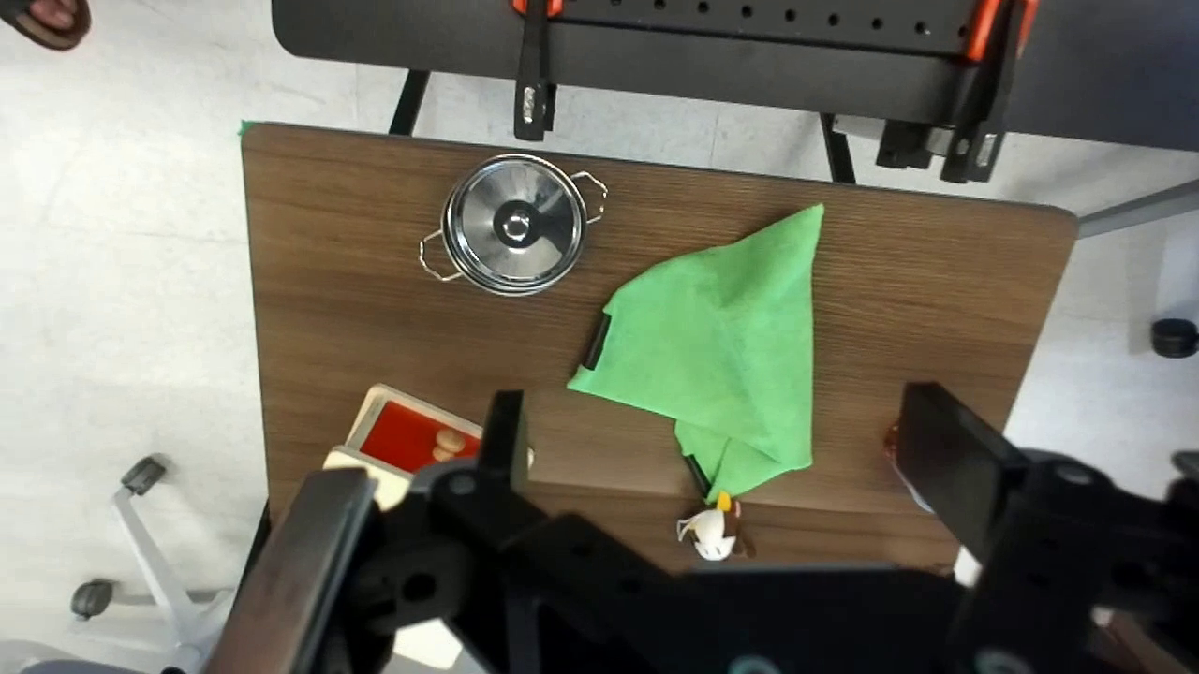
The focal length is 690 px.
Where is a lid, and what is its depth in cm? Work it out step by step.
Pixel: (539, 249)
Edge pixels: (466, 176), (564, 273)
Size in pixels = sqrt((564 - 466)**2 + (273 - 176)**2) = 138 px
Actual size ~ 9.2 cm
Distance from the camera = focal length * actual size / size in pixels = 690 * 9.2 / 138 = 46.0 cm
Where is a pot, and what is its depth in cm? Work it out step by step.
Pixel: (512, 289)
Edge pixels: (452, 193), (576, 260)
Size in pixels = sqrt((576 - 452)**2 + (260 - 193)**2) = 141 px
Actual size ~ 9.4 cm
Distance from the camera = focal length * actual size / size in pixels = 690 * 9.4 / 141 = 46.0 cm
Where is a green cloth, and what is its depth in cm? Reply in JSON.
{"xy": [722, 346], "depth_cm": 51.0}
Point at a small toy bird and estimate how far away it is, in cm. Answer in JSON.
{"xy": [710, 536], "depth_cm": 57.8}
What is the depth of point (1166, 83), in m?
0.41
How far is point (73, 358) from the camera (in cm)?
133.6
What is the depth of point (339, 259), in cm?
52.6
